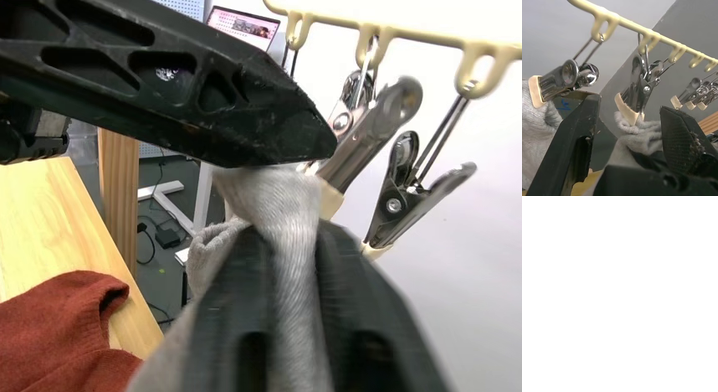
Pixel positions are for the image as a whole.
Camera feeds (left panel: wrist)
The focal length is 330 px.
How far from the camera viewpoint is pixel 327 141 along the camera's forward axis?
0.089 m

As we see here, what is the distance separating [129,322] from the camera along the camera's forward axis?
0.909 ft

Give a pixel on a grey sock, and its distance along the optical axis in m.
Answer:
[276, 205], 0.079 m

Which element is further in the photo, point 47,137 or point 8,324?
point 8,324

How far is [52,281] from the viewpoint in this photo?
0.281 meters

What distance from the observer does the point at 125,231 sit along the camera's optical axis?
496mm

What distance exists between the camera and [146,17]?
63 millimetres

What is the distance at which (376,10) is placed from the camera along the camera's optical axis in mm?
108

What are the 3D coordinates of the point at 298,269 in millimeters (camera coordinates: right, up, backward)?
(8, -16, -73)

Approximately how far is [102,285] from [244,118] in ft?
0.844

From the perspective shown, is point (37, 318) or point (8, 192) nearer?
point (37, 318)

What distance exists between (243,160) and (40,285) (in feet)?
0.924

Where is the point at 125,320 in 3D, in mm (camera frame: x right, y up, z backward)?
(-116, -106, -278)

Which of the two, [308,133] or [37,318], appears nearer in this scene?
[308,133]

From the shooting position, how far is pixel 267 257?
74 mm

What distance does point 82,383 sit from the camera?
0.221 meters

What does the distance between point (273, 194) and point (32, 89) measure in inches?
2.11
